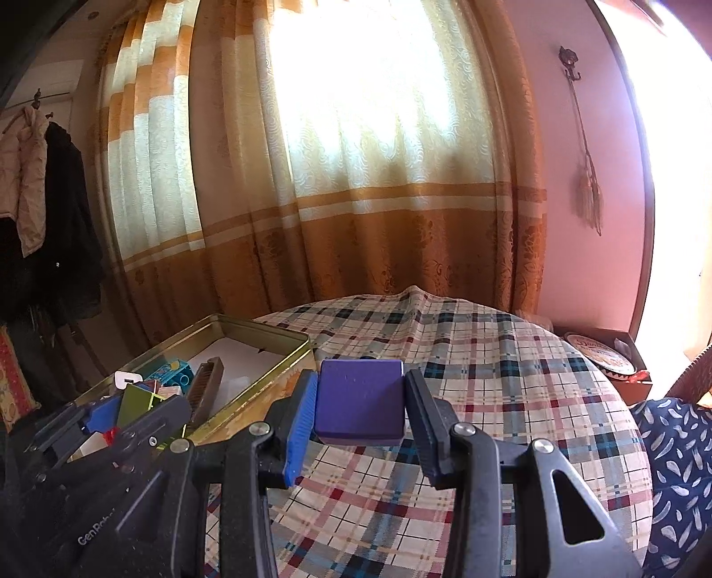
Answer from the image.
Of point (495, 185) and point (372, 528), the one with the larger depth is point (495, 185).
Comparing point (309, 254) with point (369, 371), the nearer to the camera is point (369, 371).
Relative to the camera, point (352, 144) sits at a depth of 588 mm.
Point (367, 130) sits 580 mm from the camera.
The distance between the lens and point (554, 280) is 663 mm.
